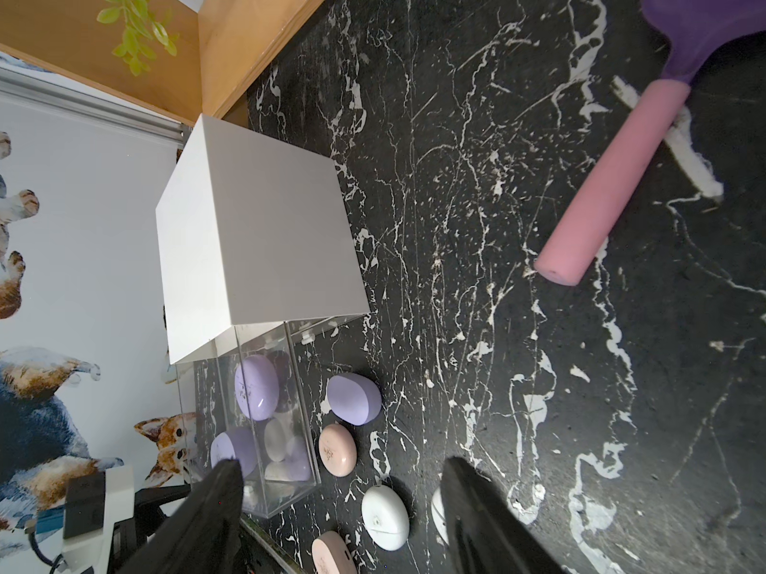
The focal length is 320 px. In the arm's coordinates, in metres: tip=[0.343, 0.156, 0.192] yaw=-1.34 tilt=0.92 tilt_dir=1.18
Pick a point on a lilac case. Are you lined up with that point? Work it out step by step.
Lilac case: pixel (354, 397)
Spot straight below the gripper: (538, 377)
Offset right in the picture ~ -0.150 m
Offset up in the picture ~ -0.041 m
Picture right, in the arm's axes = (cos(yaw), sin(yaw)) = (cos(-1.34), sin(-1.34)) = (0.229, -0.973)
Picture up, in the arm's axes = (-sin(yaw), cos(yaw)) = (0.973, 0.229)
Move = offset right * picture right + offset up * picture up = -0.150 * (0.229, -0.973) + (-0.041) * (0.973, 0.229) = (-0.074, 0.137) m
Goal = tip + move = (0.343, 0.156) + (-0.074, 0.137) = (0.269, 0.293) m
Length of the move = sqrt((-0.074)**2 + 0.137**2) = 0.156 m
Lined up (within 0.02 m)? 0.156 >= 0.02, so no
